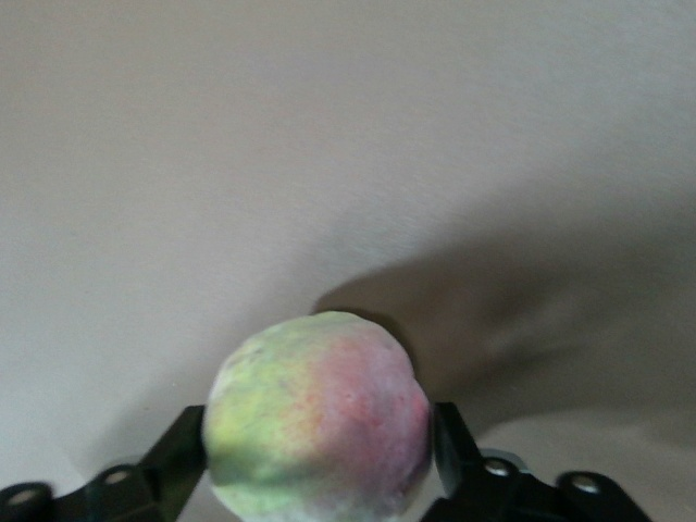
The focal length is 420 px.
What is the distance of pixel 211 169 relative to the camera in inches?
7.24

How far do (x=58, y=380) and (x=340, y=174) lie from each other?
0.953 ft

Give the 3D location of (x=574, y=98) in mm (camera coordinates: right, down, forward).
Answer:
(61, -45, 114)

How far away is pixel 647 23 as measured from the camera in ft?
0.338

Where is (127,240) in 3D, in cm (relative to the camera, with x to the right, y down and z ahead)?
(-12.0, -1.2, 22.6)

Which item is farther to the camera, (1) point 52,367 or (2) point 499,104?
(1) point 52,367

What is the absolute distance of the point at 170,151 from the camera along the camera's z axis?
19.3 cm

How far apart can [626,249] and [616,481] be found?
3.07 inches

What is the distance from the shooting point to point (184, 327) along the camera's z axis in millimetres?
223

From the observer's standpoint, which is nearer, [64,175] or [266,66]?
[266,66]

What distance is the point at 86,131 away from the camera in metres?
0.219

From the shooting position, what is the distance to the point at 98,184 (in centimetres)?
22.6

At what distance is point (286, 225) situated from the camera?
0.566 ft

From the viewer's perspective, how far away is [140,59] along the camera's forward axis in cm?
18.7

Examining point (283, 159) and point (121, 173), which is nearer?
point (283, 159)

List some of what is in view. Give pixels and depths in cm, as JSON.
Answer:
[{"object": "yellow-green fruit", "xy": [317, 430], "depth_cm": 11.6}]

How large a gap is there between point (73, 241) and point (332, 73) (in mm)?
200

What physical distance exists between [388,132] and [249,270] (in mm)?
88
